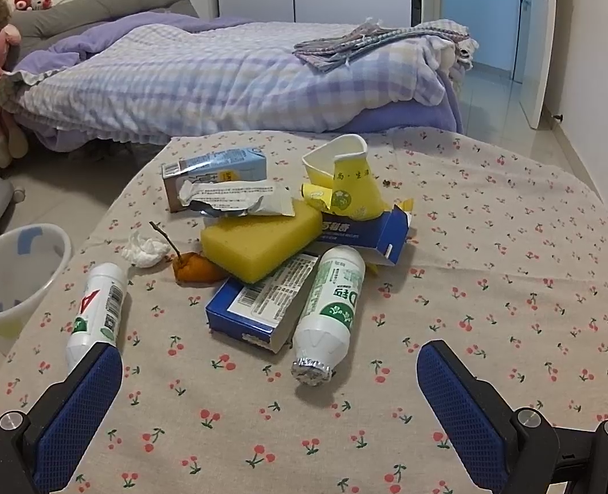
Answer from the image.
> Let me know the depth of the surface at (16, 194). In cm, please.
About 102.4 cm
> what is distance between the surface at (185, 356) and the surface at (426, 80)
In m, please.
About 0.481 m
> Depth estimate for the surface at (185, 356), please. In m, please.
About 0.240 m
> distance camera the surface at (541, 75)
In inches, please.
About 62.6 in
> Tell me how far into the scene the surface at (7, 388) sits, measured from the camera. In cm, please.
About 20.0 cm
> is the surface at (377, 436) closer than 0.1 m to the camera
No
